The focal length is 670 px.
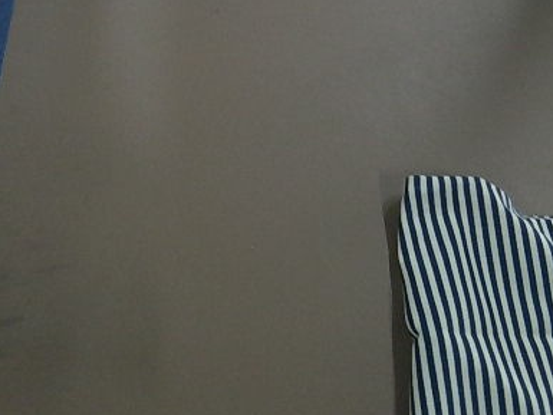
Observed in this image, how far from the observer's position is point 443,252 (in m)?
0.348

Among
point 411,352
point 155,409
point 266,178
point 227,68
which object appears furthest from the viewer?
point 227,68

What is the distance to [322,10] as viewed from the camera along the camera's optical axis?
0.411 m

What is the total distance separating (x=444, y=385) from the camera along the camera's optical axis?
0.318m

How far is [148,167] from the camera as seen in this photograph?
351mm

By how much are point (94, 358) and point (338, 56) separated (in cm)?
21.9

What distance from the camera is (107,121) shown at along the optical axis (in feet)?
1.181

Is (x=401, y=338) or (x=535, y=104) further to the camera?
(x=535, y=104)

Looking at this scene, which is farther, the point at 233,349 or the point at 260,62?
the point at 260,62

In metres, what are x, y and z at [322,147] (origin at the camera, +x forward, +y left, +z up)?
(0.369, -0.025, 0.033)

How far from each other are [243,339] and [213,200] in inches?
2.95

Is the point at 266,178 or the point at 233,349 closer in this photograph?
the point at 233,349

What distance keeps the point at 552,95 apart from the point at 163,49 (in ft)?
0.765

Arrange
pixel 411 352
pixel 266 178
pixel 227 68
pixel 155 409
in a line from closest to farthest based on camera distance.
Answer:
1. pixel 155 409
2. pixel 411 352
3. pixel 266 178
4. pixel 227 68

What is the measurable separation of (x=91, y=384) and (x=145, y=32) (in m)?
0.201

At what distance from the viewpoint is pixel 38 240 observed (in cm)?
32.7

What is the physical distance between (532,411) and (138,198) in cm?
21.9

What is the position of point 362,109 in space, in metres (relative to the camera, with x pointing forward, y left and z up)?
(0.383, -0.049, 0.056)

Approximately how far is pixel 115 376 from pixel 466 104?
0.248 m

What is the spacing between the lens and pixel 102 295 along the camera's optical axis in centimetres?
31.9

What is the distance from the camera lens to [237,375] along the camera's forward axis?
31.1cm

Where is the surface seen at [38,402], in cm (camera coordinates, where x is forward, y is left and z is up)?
(29.5, 10.6, -8.7)

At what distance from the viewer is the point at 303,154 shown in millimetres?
366
